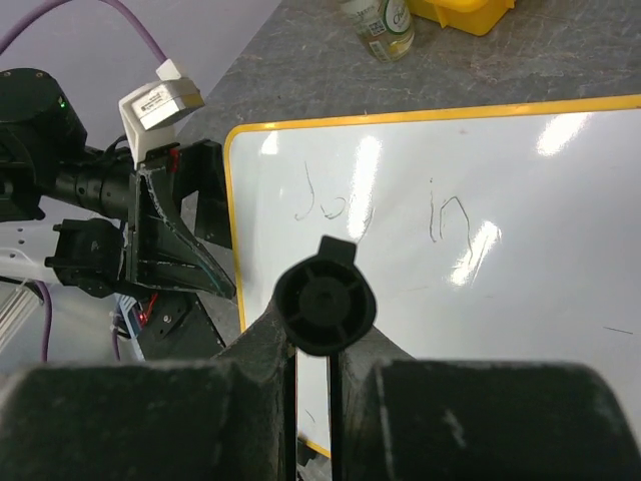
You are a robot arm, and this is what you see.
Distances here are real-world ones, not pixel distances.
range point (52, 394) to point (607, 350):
8.9 in
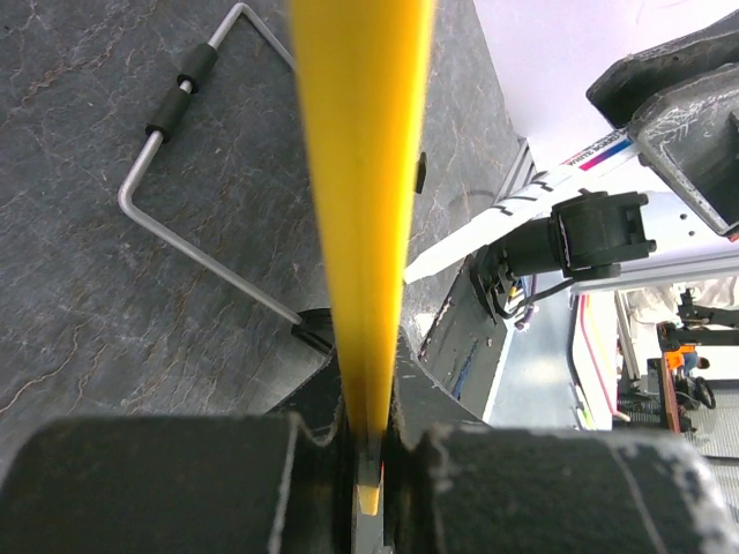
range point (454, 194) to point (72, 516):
18.2 in
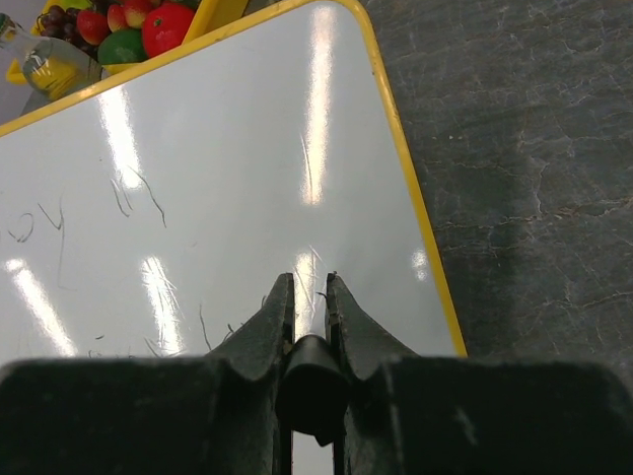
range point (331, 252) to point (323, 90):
3.3 in
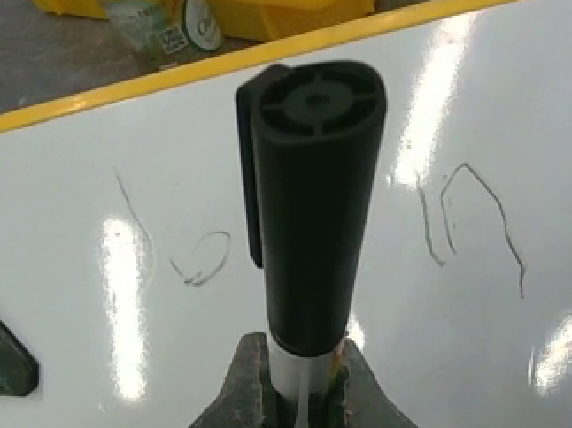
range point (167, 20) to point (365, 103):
17.2 in
